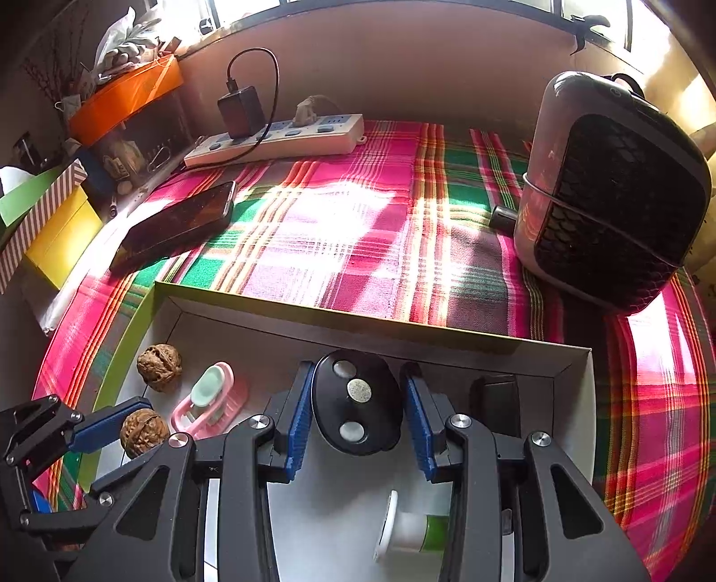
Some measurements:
the point at column 433, row 263 or the point at column 415, row 194 in front: the point at column 433, row 263
farther object (the point at column 253, row 121 | the point at column 265, row 242): the point at column 253, row 121
range to the point at column 534, row 177: 113 millimetres
the point at column 319, row 273-the point at column 423, row 406 closer to camera: the point at column 423, row 406
the point at column 433, row 263 to the point at column 534, row 177 straight line: 83 millimetres
